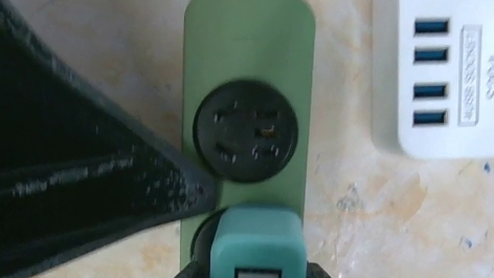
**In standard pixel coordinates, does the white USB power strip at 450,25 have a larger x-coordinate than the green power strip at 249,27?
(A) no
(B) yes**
B

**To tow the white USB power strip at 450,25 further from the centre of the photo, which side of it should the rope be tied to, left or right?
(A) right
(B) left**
A

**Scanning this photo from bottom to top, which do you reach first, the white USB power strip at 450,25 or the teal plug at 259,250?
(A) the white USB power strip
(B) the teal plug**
B

